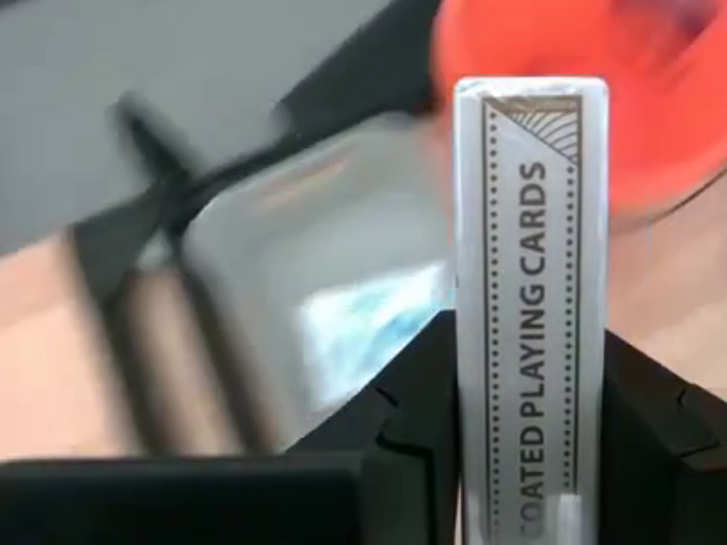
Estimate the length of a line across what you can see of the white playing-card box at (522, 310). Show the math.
Physical size ≈ 1.9 cm
Endpoints: (456, 310), (604, 310)
Size in the image = 604 - 456 = 148 px
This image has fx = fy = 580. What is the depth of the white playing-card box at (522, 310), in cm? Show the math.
Distance = focal length * physical size / size in the image = 580 * 1.9 / 148 = 7.4 cm
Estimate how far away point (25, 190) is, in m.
1.304
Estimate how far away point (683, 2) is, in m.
0.335
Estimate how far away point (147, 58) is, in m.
1.411
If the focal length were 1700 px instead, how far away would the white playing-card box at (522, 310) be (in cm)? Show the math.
Distance = focal length * physical size / size in the image = 1700 * 1.9 / 148 = 21.8 cm
